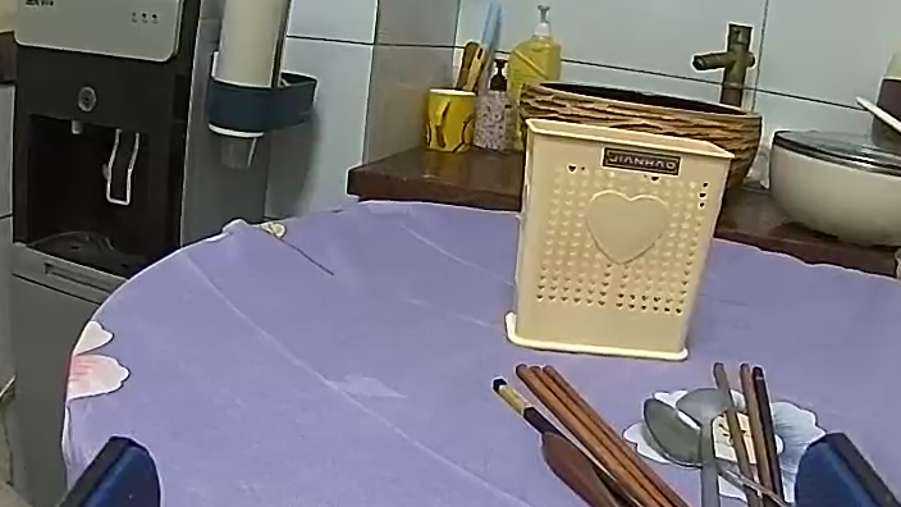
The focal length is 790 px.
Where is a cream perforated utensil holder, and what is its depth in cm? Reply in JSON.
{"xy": [618, 208], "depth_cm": 52.7}
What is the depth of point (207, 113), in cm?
100.8
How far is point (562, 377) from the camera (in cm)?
49.8
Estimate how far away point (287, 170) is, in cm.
124.0
